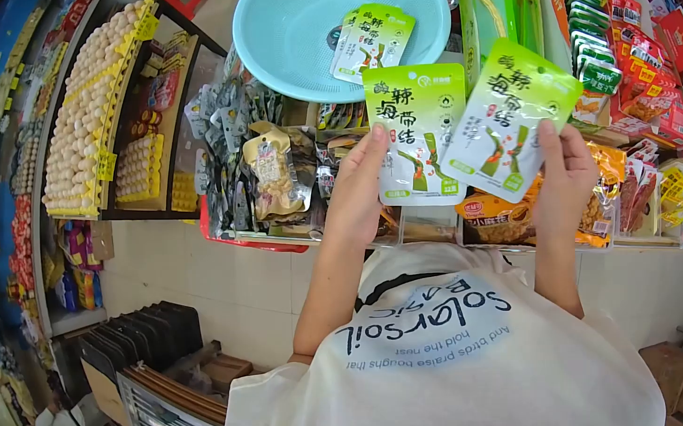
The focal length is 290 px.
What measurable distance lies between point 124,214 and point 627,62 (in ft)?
6.407

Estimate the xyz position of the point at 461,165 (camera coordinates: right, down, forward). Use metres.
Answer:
(0.120, -0.050, 0.273)

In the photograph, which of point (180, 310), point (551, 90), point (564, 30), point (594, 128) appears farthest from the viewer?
point (180, 310)

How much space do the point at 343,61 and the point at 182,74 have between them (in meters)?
1.217

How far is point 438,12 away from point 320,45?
207 millimetres

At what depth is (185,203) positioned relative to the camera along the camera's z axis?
5.199ft

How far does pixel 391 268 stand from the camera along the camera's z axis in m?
0.466

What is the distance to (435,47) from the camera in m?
0.360

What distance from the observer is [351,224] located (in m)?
0.293

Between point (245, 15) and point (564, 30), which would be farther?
point (245, 15)

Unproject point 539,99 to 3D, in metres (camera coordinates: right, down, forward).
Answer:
(0.182, -0.114, 0.212)

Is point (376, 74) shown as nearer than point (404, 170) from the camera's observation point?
Yes

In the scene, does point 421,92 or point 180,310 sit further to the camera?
point 180,310

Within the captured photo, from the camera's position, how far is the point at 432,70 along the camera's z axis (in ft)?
0.792

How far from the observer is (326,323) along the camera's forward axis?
349 millimetres

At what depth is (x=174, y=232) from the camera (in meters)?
1.852

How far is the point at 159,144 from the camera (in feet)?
3.927

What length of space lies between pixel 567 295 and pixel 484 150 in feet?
0.674

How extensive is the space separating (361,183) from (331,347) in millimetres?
168

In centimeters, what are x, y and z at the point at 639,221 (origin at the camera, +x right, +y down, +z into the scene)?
(67.0, 0.3, 39.4)

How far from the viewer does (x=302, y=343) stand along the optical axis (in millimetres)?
374

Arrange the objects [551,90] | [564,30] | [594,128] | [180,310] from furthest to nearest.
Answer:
[180,310]
[594,128]
[564,30]
[551,90]

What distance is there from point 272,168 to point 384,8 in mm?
341
